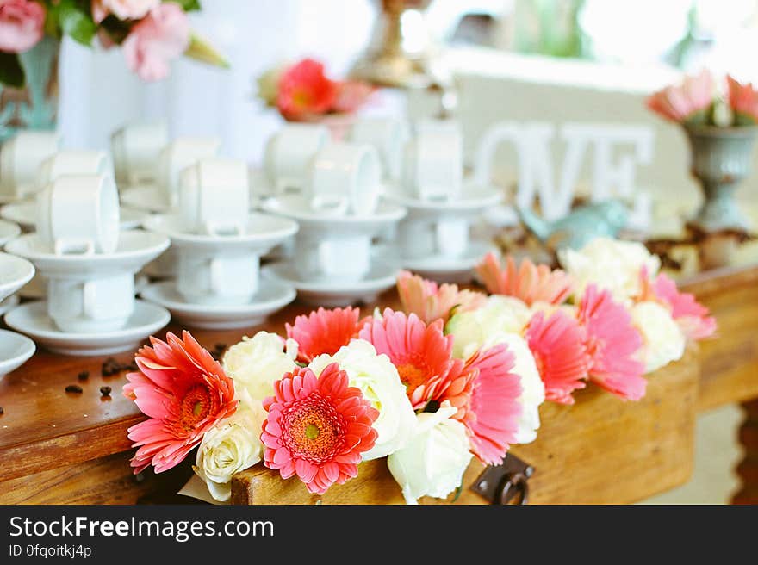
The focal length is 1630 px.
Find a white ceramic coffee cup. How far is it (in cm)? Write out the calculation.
Location: (91, 303)
Edge pixels: (47, 307), (133, 300)
Apparent size = √((133 - 47)² + (307 - 300)²) = 86 px
Real size ≈ 6.3 cm
Distance from the camera = focal length × real size / apparent size = 1630 × 6.3 / 86 = 119.4 cm
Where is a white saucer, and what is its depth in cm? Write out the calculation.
Location: (88, 341)
Edge pixels: (5, 322), (162, 327)
Apparent size = √((162 - 5)² + (327 - 322)²) = 157 px
Real size ≈ 11.6 cm
Distance from the camera = focal length × real size / apparent size = 1630 × 11.6 / 157 = 120.4 cm
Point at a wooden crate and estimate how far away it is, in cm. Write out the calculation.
Location: (559, 455)
Edge pixels: (235, 503), (693, 427)
Apparent size = √((693 - 235)² + (503 - 427)²) = 464 px
Real size ≈ 37.0 cm
Distance from the camera = focal length × real size / apparent size = 1630 × 37.0 / 464 = 130.0 cm
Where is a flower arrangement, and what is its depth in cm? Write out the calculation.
Location: (417, 372)
Edge pixels: (133, 437), (701, 307)
Apparent size = √((701 - 133)² + (437 - 307)²) = 583 px
Real size ≈ 40.1 cm
Distance from the camera = focal length × real size / apparent size = 1630 × 40.1 / 583 = 112.1 cm
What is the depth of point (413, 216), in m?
1.444
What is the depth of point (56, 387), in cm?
113.2
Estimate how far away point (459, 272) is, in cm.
145.6
